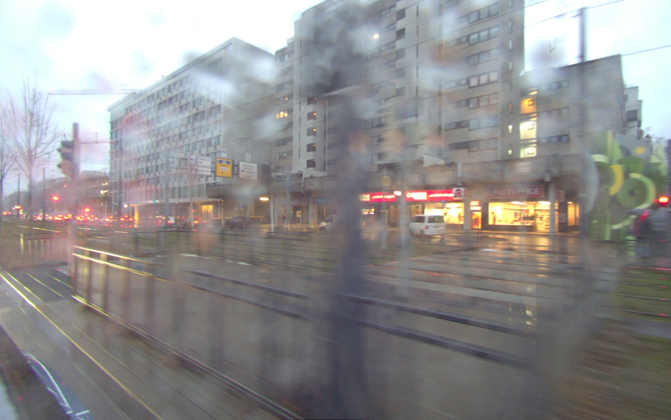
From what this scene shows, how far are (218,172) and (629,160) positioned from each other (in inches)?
1364

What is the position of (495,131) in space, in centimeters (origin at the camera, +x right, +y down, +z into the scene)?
(2059, -943, 4353)

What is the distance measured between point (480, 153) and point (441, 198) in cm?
1291

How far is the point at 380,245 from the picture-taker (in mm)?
18228

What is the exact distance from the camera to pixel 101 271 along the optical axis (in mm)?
8853

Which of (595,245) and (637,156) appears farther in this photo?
(637,156)

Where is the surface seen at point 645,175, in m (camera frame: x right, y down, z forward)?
(22.53, -2.34, 24.90)

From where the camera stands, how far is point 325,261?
37.7 feet

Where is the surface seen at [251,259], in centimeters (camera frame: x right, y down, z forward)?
(-264, 166, 1162)

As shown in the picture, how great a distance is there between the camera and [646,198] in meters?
24.9

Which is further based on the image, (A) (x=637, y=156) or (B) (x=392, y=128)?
(A) (x=637, y=156)

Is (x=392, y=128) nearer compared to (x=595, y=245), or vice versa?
(x=392, y=128)

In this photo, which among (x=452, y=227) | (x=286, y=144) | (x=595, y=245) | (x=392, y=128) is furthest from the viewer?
(x=286, y=144)

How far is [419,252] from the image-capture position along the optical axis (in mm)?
14574

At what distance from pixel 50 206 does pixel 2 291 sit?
7086 centimetres

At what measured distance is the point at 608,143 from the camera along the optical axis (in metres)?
26.3

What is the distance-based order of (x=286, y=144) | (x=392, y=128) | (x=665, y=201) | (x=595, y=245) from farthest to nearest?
(x=286, y=144) > (x=665, y=201) > (x=595, y=245) > (x=392, y=128)

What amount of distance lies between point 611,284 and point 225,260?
32.4 feet

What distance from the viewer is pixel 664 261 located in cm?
946

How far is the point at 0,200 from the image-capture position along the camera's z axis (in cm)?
2083

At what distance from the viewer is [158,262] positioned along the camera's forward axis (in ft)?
34.9

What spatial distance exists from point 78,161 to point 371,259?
8705 millimetres

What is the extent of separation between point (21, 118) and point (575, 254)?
23628 millimetres
